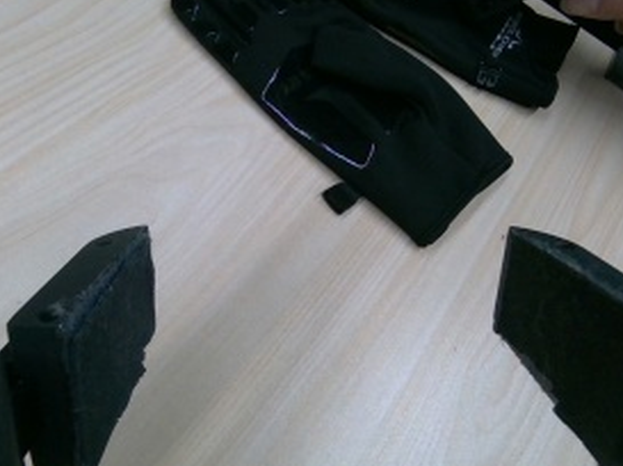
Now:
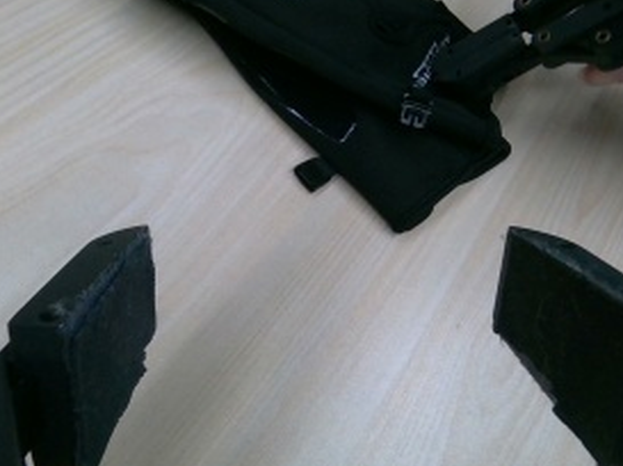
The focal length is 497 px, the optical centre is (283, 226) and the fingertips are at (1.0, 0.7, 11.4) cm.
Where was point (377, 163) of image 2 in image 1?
[398, 183]
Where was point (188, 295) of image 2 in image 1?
[202, 315]
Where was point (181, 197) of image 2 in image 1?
[197, 222]
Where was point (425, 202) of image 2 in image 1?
[445, 216]
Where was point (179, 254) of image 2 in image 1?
[194, 276]
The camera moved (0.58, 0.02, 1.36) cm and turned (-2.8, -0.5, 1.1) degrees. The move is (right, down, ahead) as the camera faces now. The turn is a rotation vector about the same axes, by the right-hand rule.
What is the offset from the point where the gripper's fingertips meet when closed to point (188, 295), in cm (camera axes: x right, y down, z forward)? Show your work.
Match in image 1: (202, 315)
Lens distortion: small
With the camera's turn undone = (202, 315) rotated by (2.8, 0.5, -1.1) degrees = (209, 292)
Shift in x = 209 − 188 = 21 px
Pixels from centre = 209 − 283 = -74 px
Depth = (focal length × move right − pixels from centre × move ahead) ÷ shift = (497 × 0.58 − (-74) × 1.36) ÷ 21 = (288.26 − (-100.64)) ÷ 21 = 388.9 ÷ 21 = 18.5 cm
Right of the camera = (x − centre x) × depth ÷ focal length = (188 − 283) × 18.5 ÷ 497 = -3.5 cm
Down from the camera = (y − centre y) × depth ÷ focal length = (295 − 226) × 18.5 ÷ 497 = 2.6 cm
From the fingertips = (right, down, depth) − fingertips = (-3.5, 2.6, 18.5) − (1.0, 0.7, 11.4) = (-4.5, 1.9, 7.1) cm
If I closed now, would that point be between the fingertips? no
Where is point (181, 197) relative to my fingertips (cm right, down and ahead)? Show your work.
Match in image 1: (197, 222)
Lens distortion: small
With the camera's turn undone = (197, 222) rotated by (2.8, 0.5, -1.1) degrees = (201, 199)
Shift in x = 201 − 181 = 20 px
Pixels from centre = 201 − 283 = -82 px
Depth = (focal length × move right − pixels from centre × move ahead) ÷ shift = (497 × 0.58 − (-82) × 1.36) ÷ 20 = (288.26 − (-111.52)) ÷ 20 = 399.78 ÷ 20 = 20.0 cm
Right of the camera = (x − centre x) × depth ÷ focal length = (181 − 283) × 20.0 ÷ 497 = -4.1 cm
Down from the camera = (y − centre y) × depth ÷ focal length = (197 − 226) × 20.0 ÷ 497 = -1.2 cm
From the fingertips = (right, down, depth) − fingertips = (-4.1, -1.2, 20.0) − (1.0, 0.7, 11.4) = (-5.1, -1.9, 8.6) cm
If I closed now, would that point be between the fingertips? no
